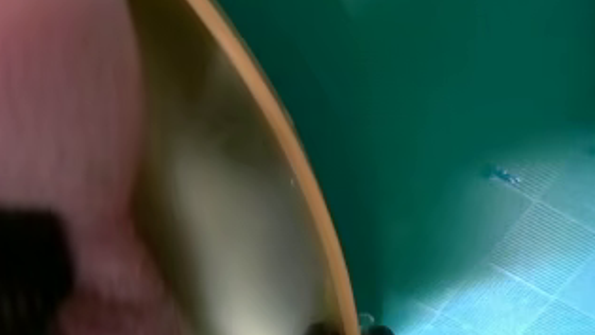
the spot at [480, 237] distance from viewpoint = 9.1 cm
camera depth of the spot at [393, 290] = 9.9 cm
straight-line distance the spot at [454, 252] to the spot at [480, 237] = 0.5 cm
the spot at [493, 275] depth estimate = 9.3 cm
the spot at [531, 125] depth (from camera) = 8.1 cm
